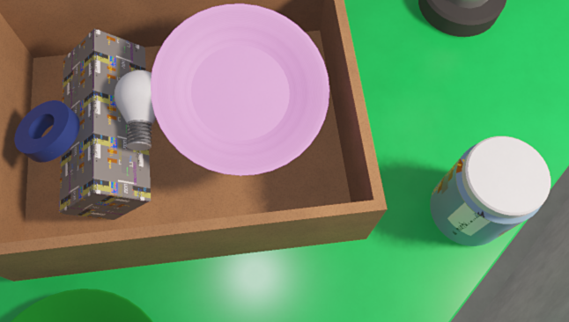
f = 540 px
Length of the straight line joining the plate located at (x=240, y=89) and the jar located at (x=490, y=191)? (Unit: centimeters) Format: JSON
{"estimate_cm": 27.8}
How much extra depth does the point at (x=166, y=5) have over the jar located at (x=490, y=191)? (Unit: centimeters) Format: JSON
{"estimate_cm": 11.9}
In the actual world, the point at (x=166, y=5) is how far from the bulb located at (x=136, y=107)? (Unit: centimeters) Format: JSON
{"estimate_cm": 15.5}
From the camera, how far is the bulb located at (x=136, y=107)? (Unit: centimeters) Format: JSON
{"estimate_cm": 56.2}
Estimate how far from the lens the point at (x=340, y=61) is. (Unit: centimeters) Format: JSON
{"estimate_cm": 61.2}
